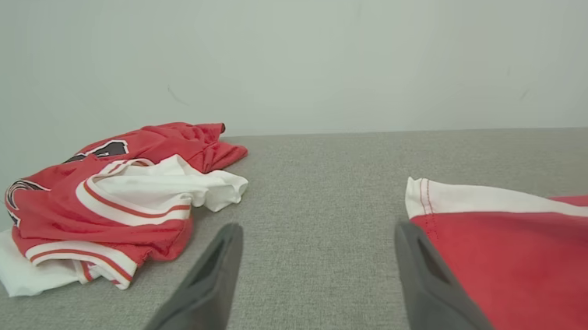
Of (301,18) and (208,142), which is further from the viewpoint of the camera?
(301,18)

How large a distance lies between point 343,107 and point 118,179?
0.427 m

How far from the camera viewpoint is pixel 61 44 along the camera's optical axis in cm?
67.6

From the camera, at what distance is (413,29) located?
59.8cm

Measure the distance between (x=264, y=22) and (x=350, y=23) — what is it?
5.19 inches

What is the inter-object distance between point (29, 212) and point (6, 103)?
0.551 m

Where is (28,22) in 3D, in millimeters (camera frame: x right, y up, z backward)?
(-434, 232, -669)

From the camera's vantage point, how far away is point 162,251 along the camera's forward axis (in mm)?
280

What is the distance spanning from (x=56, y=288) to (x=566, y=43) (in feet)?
2.359

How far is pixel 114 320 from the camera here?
243 millimetres

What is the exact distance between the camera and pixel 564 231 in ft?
0.739

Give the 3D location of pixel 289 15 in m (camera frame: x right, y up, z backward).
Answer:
(-0.005, 0.224, -0.615)

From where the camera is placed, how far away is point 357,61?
625mm

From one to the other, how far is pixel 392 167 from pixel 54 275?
303mm

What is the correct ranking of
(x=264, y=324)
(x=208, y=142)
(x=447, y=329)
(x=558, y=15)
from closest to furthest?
(x=447, y=329) → (x=264, y=324) → (x=208, y=142) → (x=558, y=15)

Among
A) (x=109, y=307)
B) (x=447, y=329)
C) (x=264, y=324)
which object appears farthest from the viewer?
(x=109, y=307)

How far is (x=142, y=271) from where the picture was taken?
27.9cm

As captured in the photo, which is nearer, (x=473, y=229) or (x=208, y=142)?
(x=473, y=229)

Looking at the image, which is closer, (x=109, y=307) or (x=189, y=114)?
(x=109, y=307)

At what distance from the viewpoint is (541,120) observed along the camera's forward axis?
0.620 metres

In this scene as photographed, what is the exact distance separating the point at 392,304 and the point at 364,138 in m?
0.264

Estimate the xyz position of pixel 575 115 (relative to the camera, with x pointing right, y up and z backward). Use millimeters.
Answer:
(466, 84, -610)

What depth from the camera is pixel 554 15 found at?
0.564 meters
